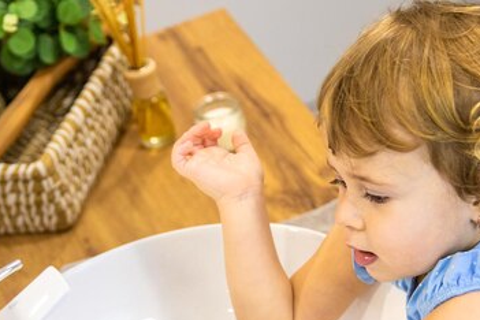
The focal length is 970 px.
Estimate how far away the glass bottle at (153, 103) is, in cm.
136.7
